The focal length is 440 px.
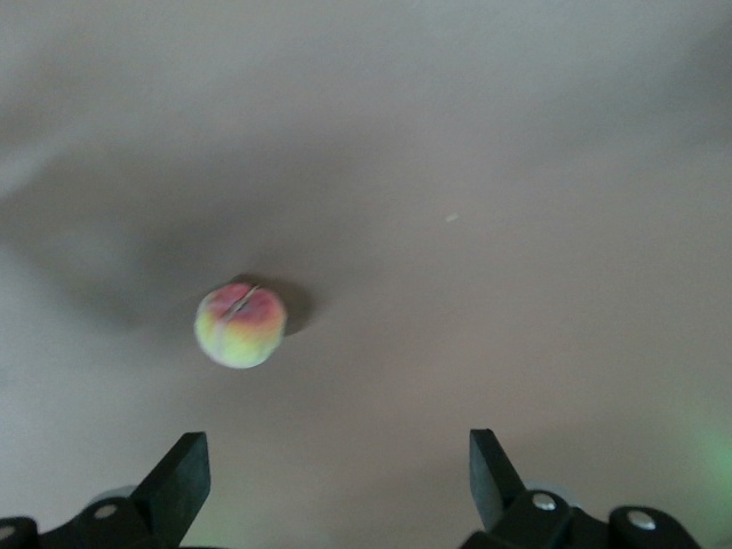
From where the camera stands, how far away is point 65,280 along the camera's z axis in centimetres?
44.3

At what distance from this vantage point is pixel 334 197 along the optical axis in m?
0.395

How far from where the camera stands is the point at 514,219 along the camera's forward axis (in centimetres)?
39.6

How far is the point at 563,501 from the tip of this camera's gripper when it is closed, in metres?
0.083

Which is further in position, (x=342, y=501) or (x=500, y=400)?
(x=342, y=501)

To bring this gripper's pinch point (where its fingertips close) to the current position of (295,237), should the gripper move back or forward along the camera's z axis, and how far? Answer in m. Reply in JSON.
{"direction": "forward", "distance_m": 0.250}

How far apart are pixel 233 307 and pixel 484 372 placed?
26.6cm

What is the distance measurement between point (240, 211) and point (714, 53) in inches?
15.74

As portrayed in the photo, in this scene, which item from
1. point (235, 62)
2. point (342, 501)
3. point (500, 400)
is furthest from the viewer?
point (342, 501)

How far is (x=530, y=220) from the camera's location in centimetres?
39.5

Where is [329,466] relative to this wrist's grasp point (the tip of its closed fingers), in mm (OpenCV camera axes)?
(-37, 174, 380)

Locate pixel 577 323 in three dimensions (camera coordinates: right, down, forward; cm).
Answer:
(20.8, 4.7, 43.9)

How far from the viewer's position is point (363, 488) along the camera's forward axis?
1.832 feet

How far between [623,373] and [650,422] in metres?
0.082

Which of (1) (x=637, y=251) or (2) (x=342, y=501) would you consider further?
(2) (x=342, y=501)

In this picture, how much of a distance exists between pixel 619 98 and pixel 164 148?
0.380 m

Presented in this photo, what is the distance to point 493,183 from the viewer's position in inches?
15.08

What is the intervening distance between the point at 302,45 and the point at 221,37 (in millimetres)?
64

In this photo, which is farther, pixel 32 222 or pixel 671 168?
pixel 32 222

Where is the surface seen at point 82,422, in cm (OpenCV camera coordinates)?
(-34.4, 17.6, 52.8)

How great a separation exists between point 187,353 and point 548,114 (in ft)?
1.381

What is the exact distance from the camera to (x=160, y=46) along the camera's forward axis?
0.348 metres

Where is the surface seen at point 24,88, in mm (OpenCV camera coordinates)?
(-287, -157, 366)

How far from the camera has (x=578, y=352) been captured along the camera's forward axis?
1.491 ft

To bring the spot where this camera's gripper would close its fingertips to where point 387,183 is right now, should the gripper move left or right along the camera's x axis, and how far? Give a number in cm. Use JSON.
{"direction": "right", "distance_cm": 2.7}

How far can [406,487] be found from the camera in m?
0.555

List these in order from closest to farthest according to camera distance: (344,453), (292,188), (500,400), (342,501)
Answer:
(292,188)
(500,400)
(344,453)
(342,501)
